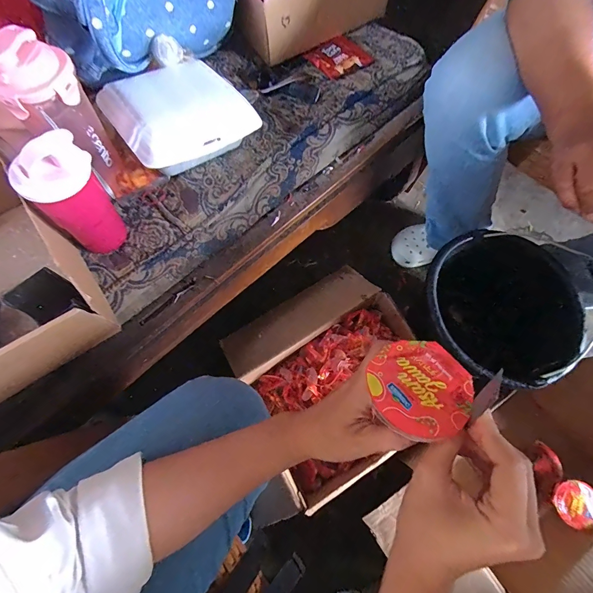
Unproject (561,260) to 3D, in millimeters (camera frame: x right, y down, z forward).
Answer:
(486, -65, 611)

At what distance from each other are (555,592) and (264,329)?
63.5cm

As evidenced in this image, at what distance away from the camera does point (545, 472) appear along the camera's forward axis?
24.96 inches

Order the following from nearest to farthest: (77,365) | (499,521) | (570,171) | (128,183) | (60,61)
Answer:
(499,521) < (570,171) < (60,61) < (77,365) < (128,183)

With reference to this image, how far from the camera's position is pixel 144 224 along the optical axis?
1.593ft

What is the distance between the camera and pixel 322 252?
2.818 feet

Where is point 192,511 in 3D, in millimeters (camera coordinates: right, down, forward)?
(-83, 172, 267)

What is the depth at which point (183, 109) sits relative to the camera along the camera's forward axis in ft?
1.529

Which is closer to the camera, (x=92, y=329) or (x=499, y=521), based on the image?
(x=499, y=521)

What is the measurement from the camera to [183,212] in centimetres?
49.0

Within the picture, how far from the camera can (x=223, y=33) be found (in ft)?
1.876

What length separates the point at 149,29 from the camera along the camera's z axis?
0.488 meters

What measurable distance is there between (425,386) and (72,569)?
0.276m

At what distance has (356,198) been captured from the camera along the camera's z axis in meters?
0.676

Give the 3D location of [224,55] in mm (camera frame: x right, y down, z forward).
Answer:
(-135, -453, 626)

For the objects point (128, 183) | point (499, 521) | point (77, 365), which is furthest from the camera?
point (128, 183)

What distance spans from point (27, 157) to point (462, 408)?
464mm

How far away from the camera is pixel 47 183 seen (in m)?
0.344

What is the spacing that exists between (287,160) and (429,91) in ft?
0.776

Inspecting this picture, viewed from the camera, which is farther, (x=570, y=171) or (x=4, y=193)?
(x=4, y=193)

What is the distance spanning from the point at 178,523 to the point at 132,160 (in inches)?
19.10

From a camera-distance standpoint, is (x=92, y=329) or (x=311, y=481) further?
(x=311, y=481)

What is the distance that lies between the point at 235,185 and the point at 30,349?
330 millimetres
